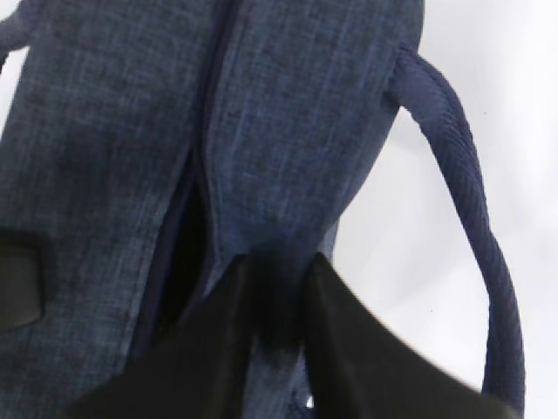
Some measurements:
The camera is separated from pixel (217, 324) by 8.2cm.
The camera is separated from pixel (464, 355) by 31.0cm.
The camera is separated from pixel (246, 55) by 12.6cm.
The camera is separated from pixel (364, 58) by 12.7cm.
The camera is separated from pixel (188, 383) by 6.3cm.
